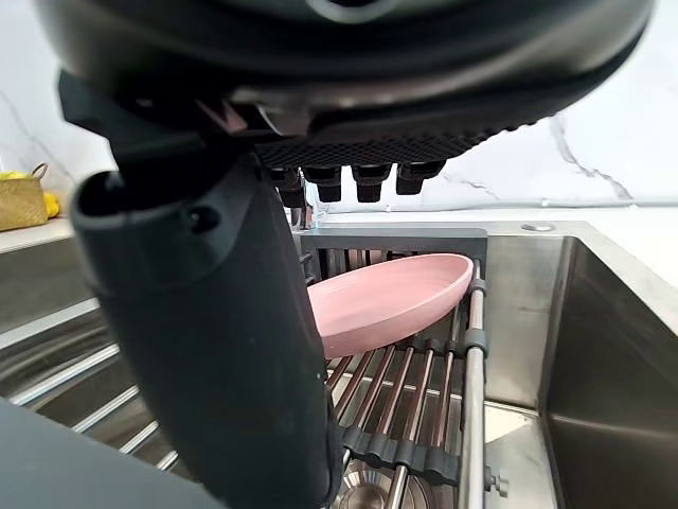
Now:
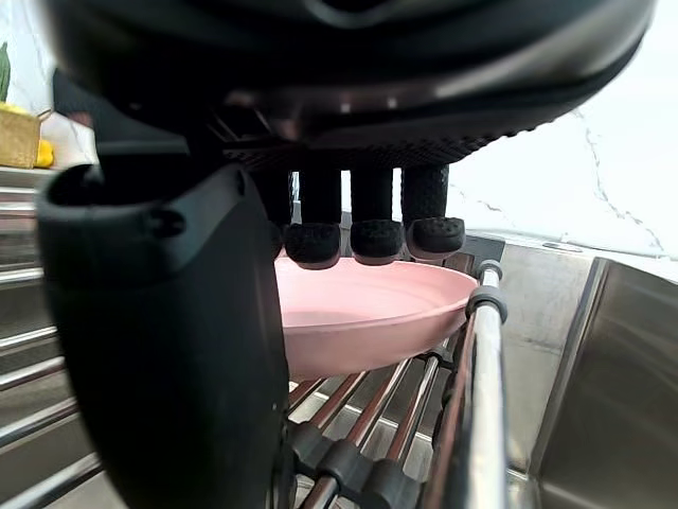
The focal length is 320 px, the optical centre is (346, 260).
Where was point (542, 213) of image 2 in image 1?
[522, 184]
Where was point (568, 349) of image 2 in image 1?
[553, 310]
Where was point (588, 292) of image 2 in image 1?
[563, 264]
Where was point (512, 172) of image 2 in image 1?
[489, 152]
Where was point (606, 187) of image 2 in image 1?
[574, 151]
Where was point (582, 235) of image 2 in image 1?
[557, 197]
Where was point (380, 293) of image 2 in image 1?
[400, 300]
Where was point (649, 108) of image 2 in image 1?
hidden
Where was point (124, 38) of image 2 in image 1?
on the gripper
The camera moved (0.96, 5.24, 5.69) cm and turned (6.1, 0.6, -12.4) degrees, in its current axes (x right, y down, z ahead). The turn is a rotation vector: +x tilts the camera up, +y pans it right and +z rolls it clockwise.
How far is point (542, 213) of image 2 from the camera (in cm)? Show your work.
Same point in image 1: (522, 184)
Lens distortion: small
Without the rotation = (522, 184) rotated by (-6.1, -0.6, 12.4) degrees = (524, 257)
Parallax in y = 257 − 213 = 44 px
Pixels from centre = 257 − 260 = -3 px
Depth = (focal length × move down − pixels from centre × move ahead) ÷ parallax = (320 × 5.24 − (-3) × 5.69) ÷ 44 = (1676.8 − (-17.07)) ÷ 44 = 1693.87 ÷ 44 = 38.5 cm
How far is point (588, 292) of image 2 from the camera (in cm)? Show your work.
Same point in image 1: (563, 264)
Lens distortion: small
Without the rotation = (563, 264) rotated by (-6.1, -0.6, 12.4) degrees = (552, 345)
Parallax in y = 345 − 292 = 53 px
Pixels from centre = 345 − 260 = 85 px
Depth = (focal length × move down − pixels from centre × move ahead) ÷ parallax = (320 × 5.24 − 85 × 5.69) ÷ 53 = (1676.8 − 483.65) ÷ 53 = 1193.15 ÷ 53 = 22.5 cm
